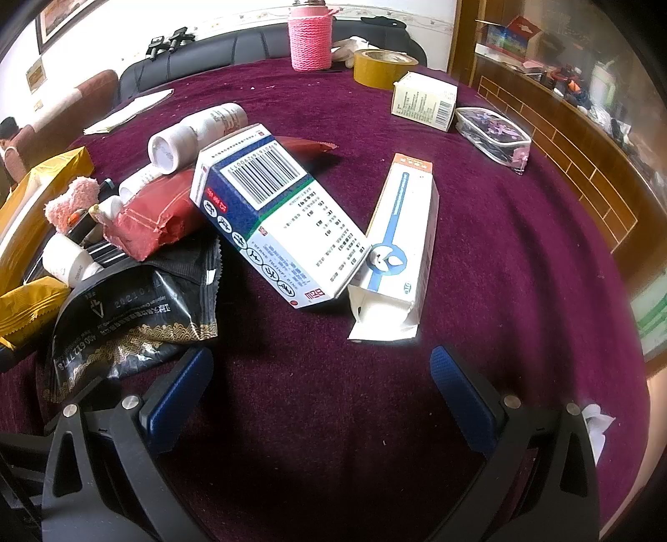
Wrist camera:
Which is nearer to us in this shot, the blue-white box at (271,217) or the pale box at (422,100)? Answer in a sentence.
From the camera's viewpoint, the closer of the blue-white box at (271,217) and the pale box at (422,100) is the blue-white box.
Next, the distance between the pale box at (422,100) and the surface at (225,222). Answer in a sentence.
A string stretched from the pale box at (422,100) to the surface at (225,222) would measure 255mm.
From this vantage point, how far off is the long carton at (399,246)? Answer in a sentence.
From where the picture was taken, the long carton at (399,246) is about 119mm away.
Is it the tape roll at (379,66) or the surface at (512,198) that's farther from the camera? Answer in a sentence.
Ranking the tape roll at (379,66) and the surface at (512,198) by depth, the farther comes out as the tape roll at (379,66).
the depth at the surface at (516,138)? Tell me briefly.
The surface at (516,138) lies at roughly 181mm from the camera.
How far off is the surface at (524,174) from whoever took this picture? Answer in a sentence.
The range from the camera to the surface at (524,174) is 195mm.
What is the distance between the camera and the surface at (387,79)? Tell me briefly.
The camera depth at the surface at (387,79) is 298mm.
which of the surface at (225,222) and the surface at (234,281) does the camera see from farther away
Answer in a sentence.
Comparing the surface at (225,222) with the surface at (234,281), the object at greater depth is the surface at (234,281).
